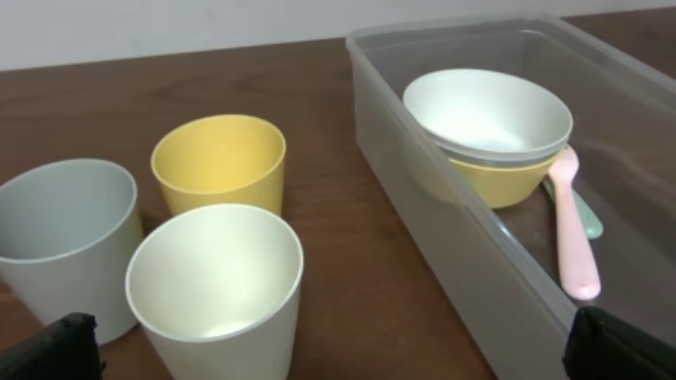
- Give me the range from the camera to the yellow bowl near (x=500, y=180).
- around 12.9 in
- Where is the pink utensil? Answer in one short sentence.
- The pink utensil is in the clear plastic container, next to the stacked bowls.
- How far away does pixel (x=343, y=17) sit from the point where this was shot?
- around 23.0 in
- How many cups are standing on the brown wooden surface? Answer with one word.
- Three
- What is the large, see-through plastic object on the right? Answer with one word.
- Container
